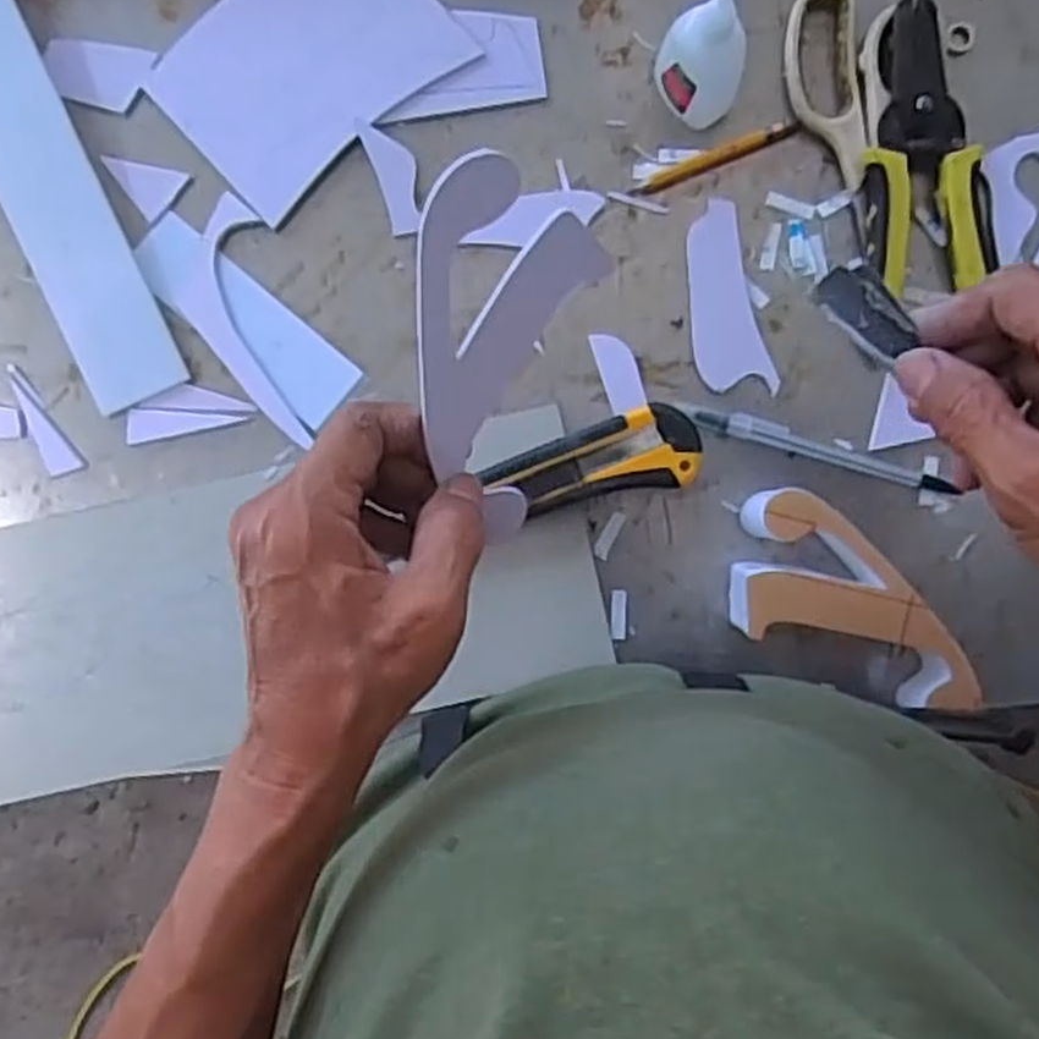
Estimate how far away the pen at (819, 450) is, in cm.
49.2
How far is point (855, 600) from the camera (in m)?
0.452
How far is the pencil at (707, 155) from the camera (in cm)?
49.2
